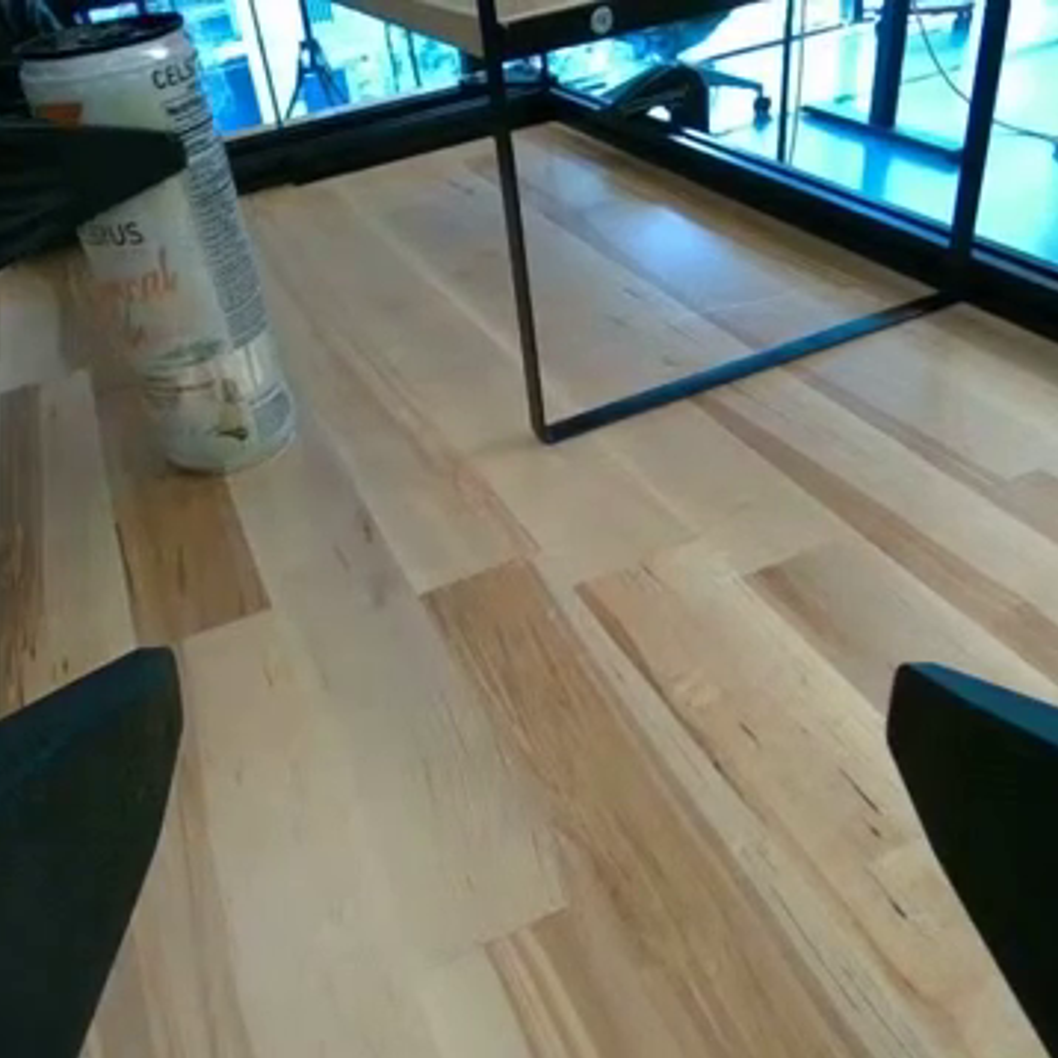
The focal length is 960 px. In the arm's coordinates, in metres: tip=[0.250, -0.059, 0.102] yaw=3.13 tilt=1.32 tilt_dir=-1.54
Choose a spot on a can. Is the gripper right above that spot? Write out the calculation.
Can: at (110, 75)
Where the gripper would land: below the picture
Error right in the picture ≈ -0.113 m
Error up in the picture ≈ 0.234 m
Picture right, in the arm's axes = (cos(yaw), sin(yaw)) = (cos(3.13), sin(3.13)) = (-1.000, 0.012)
Picture up, in the arm's axes = (-sin(yaw), cos(yaw)) = (-0.012, -1.000)
Move = error right * picture right + error up * picture up = -0.113 * (-1.000, 0.012) + 0.234 * (-0.012, -1.000) = (0.110, -0.235) m
New position = tip + move = (0.250, -0.059) + (0.110, -0.235) = (0.360, -0.294) m
Length of the move = sqrt(0.110^2 + (-0.235)^2) = 0.259 m
Lined up (within 0.02 m)? 0.259 >= 0.02, so no
